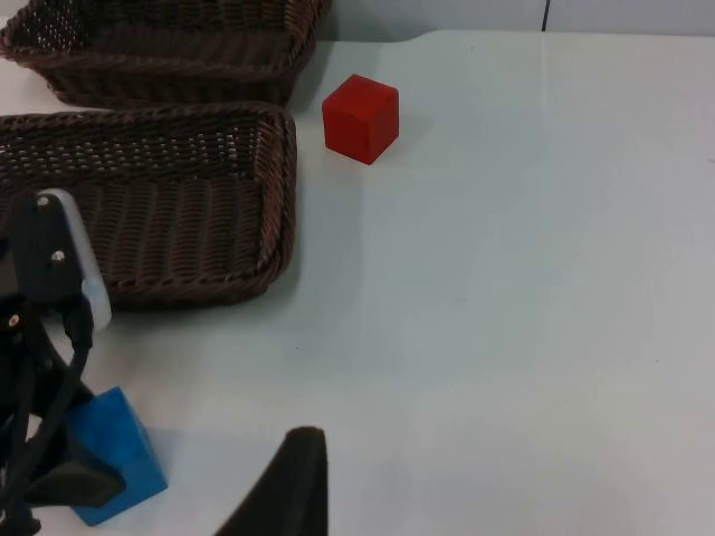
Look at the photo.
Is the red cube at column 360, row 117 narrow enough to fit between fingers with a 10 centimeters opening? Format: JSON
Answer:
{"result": true}
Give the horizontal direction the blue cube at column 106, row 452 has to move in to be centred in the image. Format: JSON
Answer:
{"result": "right"}
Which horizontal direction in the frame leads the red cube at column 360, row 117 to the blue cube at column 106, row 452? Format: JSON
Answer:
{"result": "left"}
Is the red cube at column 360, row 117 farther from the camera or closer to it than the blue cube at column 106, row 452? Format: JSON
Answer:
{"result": "farther"}
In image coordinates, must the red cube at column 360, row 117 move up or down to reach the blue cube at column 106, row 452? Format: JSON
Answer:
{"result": "down"}
